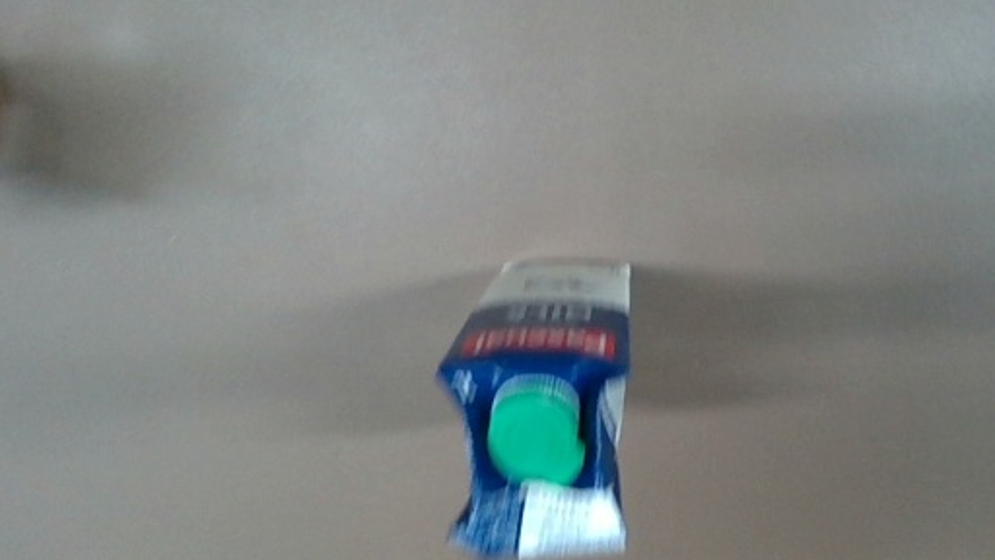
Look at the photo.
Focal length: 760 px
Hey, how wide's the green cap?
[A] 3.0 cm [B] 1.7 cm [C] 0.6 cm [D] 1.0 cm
A
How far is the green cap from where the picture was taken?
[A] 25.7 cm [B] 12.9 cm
A
